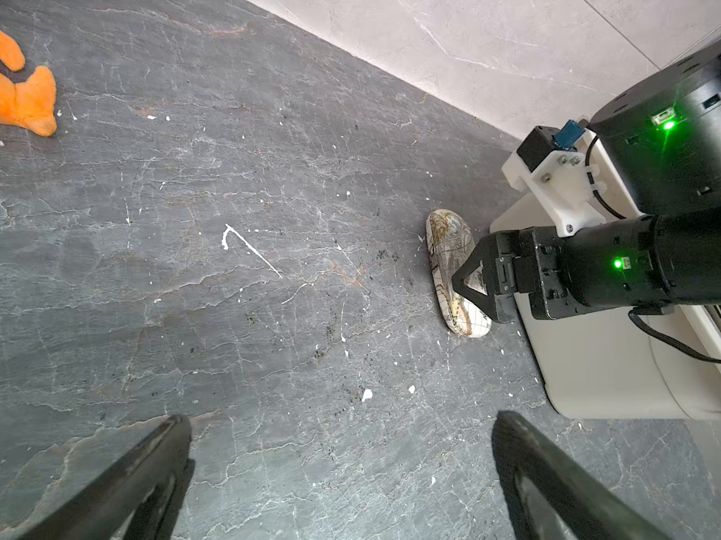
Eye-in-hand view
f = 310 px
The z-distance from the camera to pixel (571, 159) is 25.3 cm.
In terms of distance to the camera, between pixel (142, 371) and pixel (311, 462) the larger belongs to pixel (311, 462).
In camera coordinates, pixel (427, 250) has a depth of 41.1 cm.
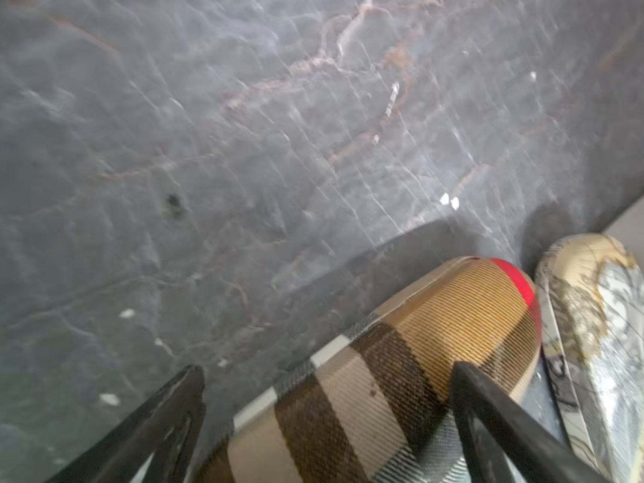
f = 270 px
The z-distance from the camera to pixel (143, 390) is 9.2 cm.
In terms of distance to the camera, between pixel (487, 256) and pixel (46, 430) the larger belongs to pixel (487, 256).
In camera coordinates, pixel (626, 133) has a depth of 19.4 cm.
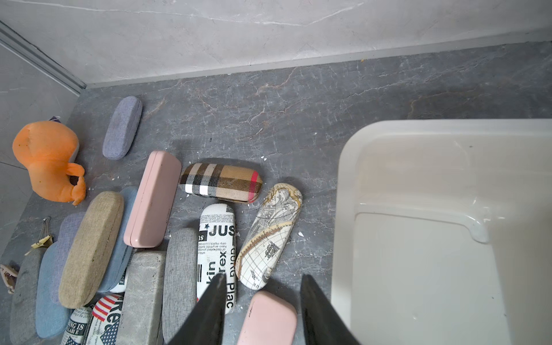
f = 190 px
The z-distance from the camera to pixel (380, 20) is 35.2 cm.
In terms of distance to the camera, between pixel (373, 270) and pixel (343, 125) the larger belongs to pixel (343, 125).
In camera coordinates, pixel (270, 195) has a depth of 31.8 cm.
